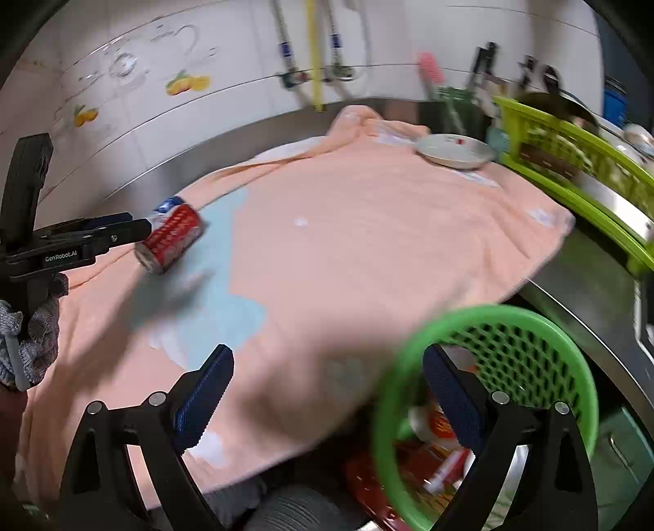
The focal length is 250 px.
Query: Depth reading at the shiny metal can @ (171, 239)?
A: 67 mm
B: 187 mm
C: 311 mm
D: 112 mm
Result: C
Query: Between the glossy perforated plastic basket @ (511, 339) and the shiny metal can @ (171, 239), how far is it?
A: 485 mm
B: 832 mm
Result: A
Query: Tell me the distance from the camera to the glossy perforated plastic basket @ (511, 339).
A: 386 mm
B: 254 mm
Result: B
Query: Could you estimate how far the surface at (538, 233) is from the camera?
A: 91 mm
B: 153 mm
C: 432 mm
D: 257 mm
Result: D
Query: Give the depth of the surface at (375, 292) relative to the camera.
A: 360 mm
B: 166 mm
C: 245 mm
D: 530 mm
Result: C
